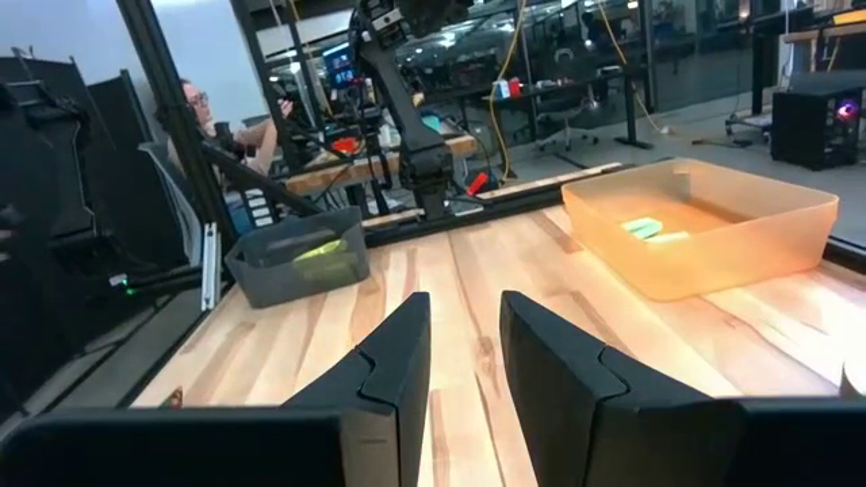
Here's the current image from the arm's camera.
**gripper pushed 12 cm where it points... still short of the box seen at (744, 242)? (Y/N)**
Y.

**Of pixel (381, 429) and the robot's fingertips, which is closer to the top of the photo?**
The robot's fingertips are nearer the top of the photo than pixel (381, 429).

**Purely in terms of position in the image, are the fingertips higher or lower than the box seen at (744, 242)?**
The fingertips are lower in the image.

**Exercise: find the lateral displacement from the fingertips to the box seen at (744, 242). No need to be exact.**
27 cm to the right, approximately.

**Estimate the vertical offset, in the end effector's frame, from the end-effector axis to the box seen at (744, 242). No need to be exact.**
Shift 8 cm down.

